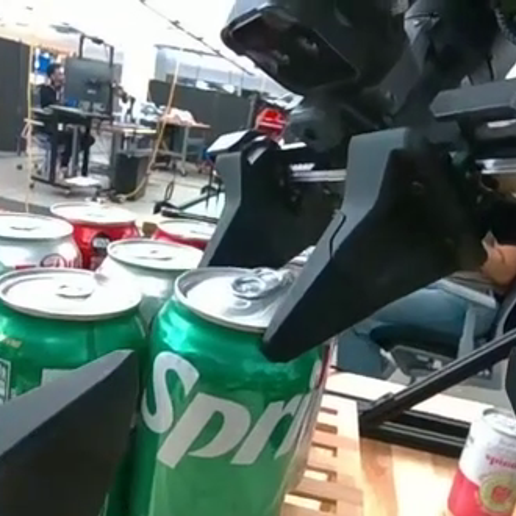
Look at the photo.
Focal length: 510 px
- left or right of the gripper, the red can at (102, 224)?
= left
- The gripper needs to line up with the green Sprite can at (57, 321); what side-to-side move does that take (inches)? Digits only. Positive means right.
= -3.6
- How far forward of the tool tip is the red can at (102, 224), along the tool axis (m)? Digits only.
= 0.218
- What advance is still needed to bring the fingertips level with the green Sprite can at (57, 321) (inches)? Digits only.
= 2.7
